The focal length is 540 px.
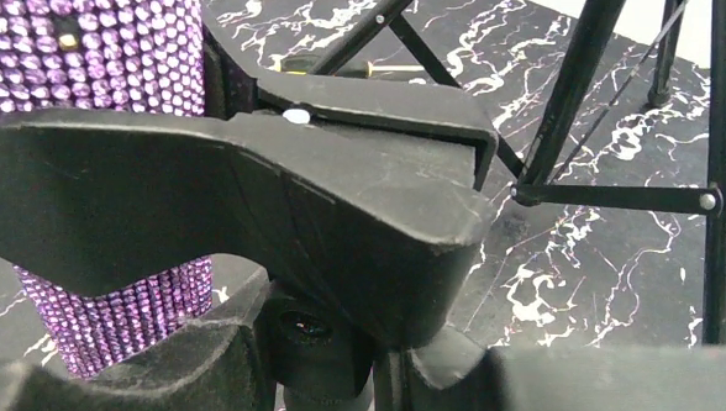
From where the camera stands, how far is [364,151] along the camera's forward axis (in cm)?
7.8

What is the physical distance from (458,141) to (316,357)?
0.050 metres

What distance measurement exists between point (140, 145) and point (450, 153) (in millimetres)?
48

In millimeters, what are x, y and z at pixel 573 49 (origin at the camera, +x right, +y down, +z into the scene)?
(115, -85, 293)

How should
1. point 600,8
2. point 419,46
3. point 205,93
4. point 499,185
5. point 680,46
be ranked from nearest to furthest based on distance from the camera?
point 205,93, point 600,8, point 419,46, point 499,185, point 680,46

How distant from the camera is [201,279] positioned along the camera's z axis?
0.122 meters

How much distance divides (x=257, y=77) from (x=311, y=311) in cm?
4.4

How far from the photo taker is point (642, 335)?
1.062ft

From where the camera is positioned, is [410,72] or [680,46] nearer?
[410,72]

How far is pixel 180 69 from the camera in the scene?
88mm

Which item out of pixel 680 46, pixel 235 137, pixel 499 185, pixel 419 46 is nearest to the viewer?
pixel 235 137

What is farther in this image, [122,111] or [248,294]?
[248,294]

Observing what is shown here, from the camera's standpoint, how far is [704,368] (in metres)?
0.034

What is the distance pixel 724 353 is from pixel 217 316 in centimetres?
8.4

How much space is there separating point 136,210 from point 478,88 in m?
0.445

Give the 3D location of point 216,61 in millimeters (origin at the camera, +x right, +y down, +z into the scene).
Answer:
(-26, -26, 96)

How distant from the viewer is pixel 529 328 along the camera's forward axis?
322 millimetres

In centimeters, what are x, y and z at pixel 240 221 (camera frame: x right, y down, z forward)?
(-1.9, 0.3, 8.4)

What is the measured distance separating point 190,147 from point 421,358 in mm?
46

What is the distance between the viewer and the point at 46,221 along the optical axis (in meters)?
0.083

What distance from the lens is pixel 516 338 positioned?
0.316m

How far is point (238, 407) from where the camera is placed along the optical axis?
9.7 centimetres

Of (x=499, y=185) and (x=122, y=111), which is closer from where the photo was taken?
(x=122, y=111)
